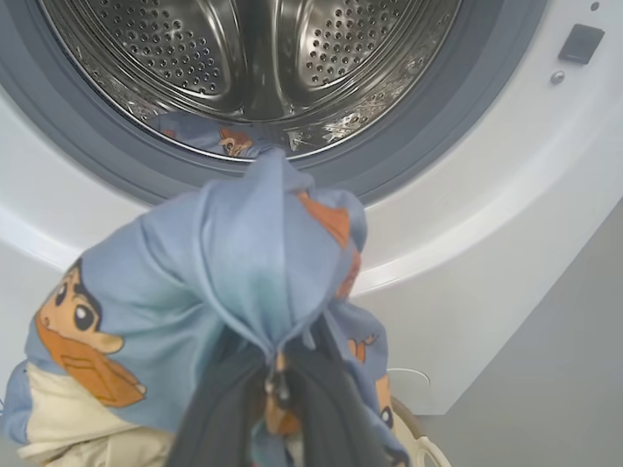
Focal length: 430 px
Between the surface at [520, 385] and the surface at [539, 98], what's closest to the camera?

The surface at [539, 98].

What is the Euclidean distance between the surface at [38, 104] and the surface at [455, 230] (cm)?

29.8 centimeters.

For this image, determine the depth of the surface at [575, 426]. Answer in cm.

57.5 centimeters.

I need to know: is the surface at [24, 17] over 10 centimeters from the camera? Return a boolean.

True

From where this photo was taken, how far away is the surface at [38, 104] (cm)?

23.3 centimeters.

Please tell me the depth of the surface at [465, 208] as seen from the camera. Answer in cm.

33.0 centimeters.

